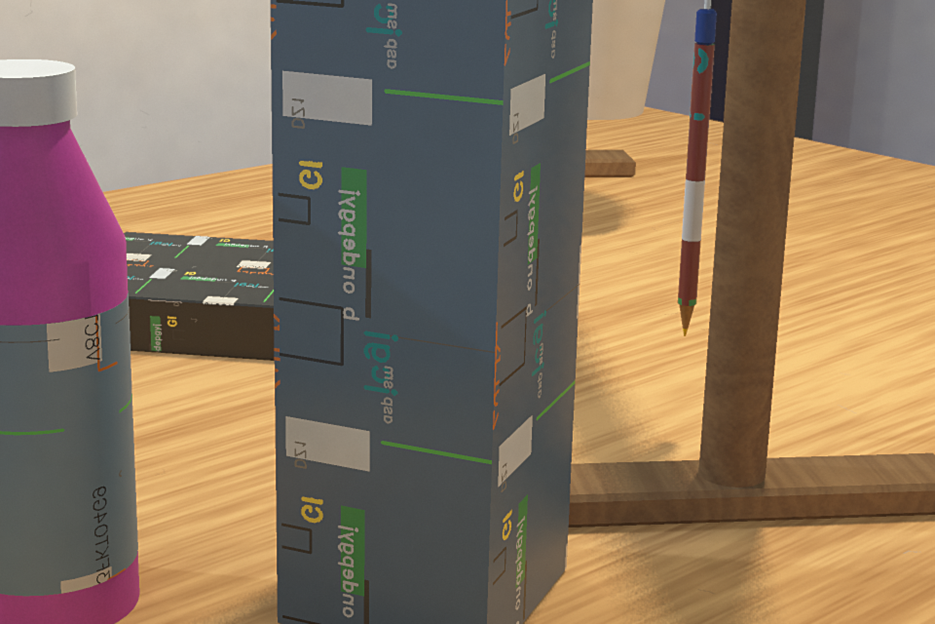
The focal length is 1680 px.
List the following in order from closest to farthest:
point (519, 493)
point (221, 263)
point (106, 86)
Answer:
point (519, 493) < point (221, 263) < point (106, 86)

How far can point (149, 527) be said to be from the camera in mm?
555

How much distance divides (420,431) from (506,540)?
43 mm

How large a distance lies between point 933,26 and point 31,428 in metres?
3.026

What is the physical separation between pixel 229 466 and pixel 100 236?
0.538 ft

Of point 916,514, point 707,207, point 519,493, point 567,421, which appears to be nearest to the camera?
point 519,493

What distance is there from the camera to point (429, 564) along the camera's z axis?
1.535ft

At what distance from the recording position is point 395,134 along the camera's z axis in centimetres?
43.5

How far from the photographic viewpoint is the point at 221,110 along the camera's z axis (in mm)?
1255

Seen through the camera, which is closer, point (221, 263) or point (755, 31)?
point (755, 31)

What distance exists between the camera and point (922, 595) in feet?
1.713

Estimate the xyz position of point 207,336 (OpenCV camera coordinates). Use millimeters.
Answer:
(-110, 11, 714)

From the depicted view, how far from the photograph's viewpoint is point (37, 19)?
3.720 feet

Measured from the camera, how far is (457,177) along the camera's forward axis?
0.432 metres

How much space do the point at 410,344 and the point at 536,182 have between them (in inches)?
2.18

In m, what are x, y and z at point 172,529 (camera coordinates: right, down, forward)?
(-0.097, 0.072, 0.554)

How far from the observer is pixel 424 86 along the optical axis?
42.8 cm

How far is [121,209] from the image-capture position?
95.1 cm

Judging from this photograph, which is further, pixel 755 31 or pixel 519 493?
pixel 755 31

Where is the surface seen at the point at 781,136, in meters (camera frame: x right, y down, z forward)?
(0.100, -0.056, 0.533)

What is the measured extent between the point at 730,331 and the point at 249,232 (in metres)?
0.415

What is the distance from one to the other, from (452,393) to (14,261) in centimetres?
12.2

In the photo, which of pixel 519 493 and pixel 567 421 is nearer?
pixel 519 493
